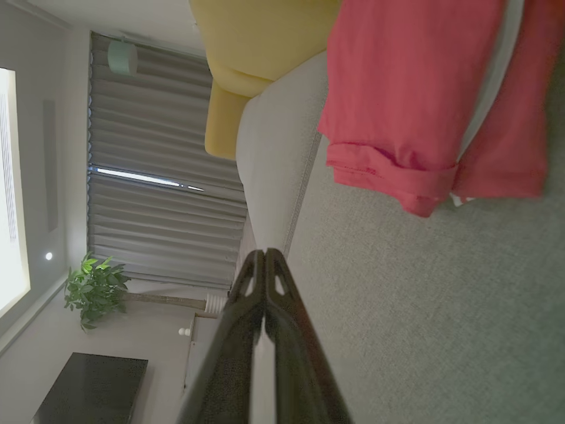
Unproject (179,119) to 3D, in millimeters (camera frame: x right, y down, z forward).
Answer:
(-1192, -1073, 3376)

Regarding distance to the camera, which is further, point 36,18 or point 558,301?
point 36,18

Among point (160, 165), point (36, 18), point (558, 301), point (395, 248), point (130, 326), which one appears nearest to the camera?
point (558, 301)

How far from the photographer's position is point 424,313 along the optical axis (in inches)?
6.41

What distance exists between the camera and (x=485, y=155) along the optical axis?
12.9 cm

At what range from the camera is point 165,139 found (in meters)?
3.415

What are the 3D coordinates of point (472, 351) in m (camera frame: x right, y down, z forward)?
(0.089, 0.065, 0.135)

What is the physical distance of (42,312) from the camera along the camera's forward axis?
2904 mm

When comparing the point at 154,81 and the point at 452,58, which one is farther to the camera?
the point at 154,81

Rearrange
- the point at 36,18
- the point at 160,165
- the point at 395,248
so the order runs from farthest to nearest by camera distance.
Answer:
the point at 160,165
the point at 36,18
the point at 395,248

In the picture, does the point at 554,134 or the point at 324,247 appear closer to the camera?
the point at 554,134

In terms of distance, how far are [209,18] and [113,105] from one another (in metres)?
3.111

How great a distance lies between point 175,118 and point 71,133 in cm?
117.5

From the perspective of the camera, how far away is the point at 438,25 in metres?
0.134

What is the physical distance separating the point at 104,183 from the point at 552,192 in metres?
4.050

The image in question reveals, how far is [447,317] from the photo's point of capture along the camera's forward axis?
150 millimetres

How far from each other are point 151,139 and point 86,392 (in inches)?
104.49

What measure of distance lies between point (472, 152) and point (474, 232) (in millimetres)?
40

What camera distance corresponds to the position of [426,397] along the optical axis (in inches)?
5.91

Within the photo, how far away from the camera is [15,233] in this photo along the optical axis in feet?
8.584

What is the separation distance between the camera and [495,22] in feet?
0.385

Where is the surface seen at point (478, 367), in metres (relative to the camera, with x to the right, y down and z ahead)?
(0.089, 0.071, 0.130)

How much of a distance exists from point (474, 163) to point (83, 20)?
3.500 meters
